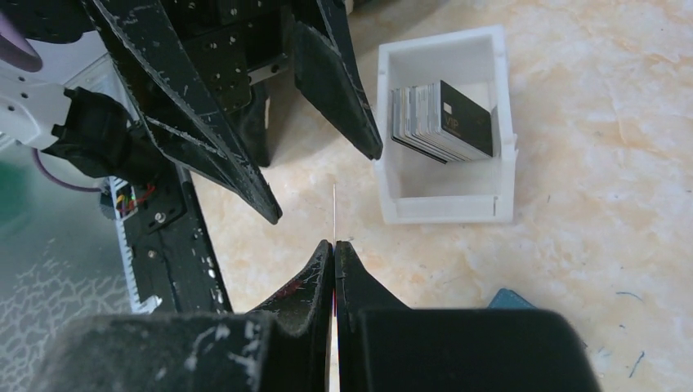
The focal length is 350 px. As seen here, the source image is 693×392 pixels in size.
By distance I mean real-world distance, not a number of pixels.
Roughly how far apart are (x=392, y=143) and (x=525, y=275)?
179 mm

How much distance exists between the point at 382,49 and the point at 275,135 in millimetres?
185

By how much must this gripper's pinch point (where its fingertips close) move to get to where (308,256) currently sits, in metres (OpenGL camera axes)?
(-0.040, -0.046, -0.259)

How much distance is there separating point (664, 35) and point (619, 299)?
273 mm

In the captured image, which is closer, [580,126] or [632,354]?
[632,354]

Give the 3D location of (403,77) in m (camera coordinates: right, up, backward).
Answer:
(0.062, 0.134, -0.389)

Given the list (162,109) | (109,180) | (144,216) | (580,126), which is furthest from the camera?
(109,180)

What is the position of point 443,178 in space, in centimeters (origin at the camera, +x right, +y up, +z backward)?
(10.5, 2.2, -38.4)

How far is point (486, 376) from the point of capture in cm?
3.0

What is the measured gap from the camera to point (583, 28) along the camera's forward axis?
15.15 inches

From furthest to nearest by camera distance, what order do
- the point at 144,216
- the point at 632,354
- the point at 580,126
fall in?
the point at 144,216
the point at 580,126
the point at 632,354

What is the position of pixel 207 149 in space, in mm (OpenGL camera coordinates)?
(-65, 23, -165)

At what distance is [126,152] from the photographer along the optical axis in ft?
1.498

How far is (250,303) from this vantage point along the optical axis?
41.3 cm

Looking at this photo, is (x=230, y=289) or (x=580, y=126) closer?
(x=580, y=126)

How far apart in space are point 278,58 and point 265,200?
0.104 meters

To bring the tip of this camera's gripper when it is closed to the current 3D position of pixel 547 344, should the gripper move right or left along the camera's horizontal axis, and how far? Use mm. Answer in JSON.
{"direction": "right", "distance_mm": 22}

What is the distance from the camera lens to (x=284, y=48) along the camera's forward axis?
0.214m

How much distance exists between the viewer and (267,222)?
43.9cm

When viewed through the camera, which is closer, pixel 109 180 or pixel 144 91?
pixel 144 91

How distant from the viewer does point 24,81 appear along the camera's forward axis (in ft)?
1.180

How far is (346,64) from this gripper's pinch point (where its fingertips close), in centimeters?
9.1

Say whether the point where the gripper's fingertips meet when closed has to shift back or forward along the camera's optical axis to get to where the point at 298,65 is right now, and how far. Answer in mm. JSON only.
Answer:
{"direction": "forward", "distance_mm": 56}

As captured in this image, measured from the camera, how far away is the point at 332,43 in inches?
6.74

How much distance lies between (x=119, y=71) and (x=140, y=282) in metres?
0.400

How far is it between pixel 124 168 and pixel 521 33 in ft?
1.717

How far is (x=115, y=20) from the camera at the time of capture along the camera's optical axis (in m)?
0.121
